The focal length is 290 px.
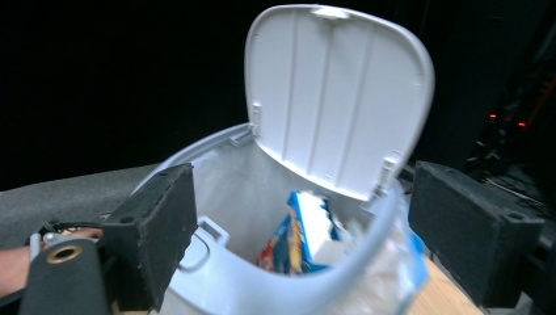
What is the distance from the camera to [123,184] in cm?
143.1

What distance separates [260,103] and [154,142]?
50.02 inches

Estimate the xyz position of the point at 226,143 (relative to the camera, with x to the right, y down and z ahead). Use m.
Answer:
(-0.053, -0.015, 0.296)

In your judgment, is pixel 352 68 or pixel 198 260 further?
pixel 352 68

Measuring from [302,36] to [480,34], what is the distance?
4.455 feet

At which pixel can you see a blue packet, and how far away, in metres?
[302,235], 0.274 metres

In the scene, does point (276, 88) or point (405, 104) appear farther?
point (276, 88)

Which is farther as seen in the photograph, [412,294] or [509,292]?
[412,294]

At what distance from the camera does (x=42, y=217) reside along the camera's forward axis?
126.8 centimetres

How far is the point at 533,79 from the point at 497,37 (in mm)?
596

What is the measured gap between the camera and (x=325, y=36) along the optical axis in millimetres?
214

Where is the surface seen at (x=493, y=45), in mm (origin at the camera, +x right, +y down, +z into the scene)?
(915, -477, 1190)

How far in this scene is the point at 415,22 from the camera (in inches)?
50.96

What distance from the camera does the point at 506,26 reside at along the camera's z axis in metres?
1.14

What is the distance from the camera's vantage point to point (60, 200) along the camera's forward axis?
1.34 metres

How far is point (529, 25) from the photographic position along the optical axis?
1.10m

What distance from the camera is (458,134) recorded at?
4.673ft

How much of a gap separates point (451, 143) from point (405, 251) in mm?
1493
